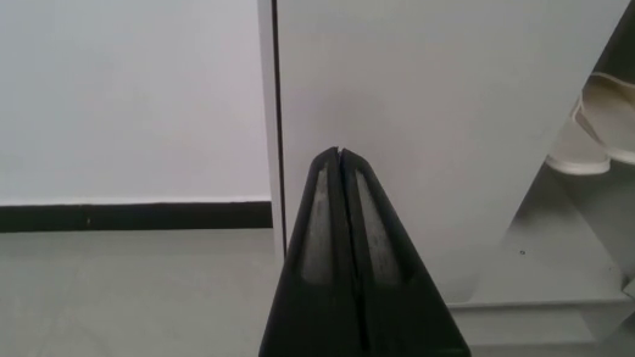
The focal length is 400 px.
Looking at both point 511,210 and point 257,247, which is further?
point 257,247

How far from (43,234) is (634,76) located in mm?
1187

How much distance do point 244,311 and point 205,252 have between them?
16.5 centimetres

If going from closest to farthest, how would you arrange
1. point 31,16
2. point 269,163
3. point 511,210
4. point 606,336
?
point 269,163
point 511,210
point 31,16
point 606,336

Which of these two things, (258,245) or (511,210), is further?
(258,245)

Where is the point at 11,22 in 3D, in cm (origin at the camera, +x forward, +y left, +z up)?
(59.7, 47.1, 24.0)

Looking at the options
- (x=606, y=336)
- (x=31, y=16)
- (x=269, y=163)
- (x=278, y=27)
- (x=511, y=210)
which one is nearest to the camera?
(x=278, y=27)

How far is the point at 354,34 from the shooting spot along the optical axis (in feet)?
1.024

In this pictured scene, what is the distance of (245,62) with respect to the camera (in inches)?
25.82

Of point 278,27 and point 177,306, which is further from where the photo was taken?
point 177,306

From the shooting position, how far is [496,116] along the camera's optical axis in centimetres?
37.4

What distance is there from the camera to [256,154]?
781 millimetres

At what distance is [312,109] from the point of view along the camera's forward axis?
0.354 m

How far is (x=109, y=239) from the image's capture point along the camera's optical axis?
87.9cm

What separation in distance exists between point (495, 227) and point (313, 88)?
0.954ft

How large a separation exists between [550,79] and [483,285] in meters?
0.386

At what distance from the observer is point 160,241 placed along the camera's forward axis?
0.875 m

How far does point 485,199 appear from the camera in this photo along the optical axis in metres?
0.448

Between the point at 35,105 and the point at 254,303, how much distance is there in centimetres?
53.9

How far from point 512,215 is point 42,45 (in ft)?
2.399

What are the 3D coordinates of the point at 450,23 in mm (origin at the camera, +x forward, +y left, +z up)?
(312, -103, 120)

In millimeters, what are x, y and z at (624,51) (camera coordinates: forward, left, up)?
(666, -506, 209)

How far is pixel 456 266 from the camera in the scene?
529 mm
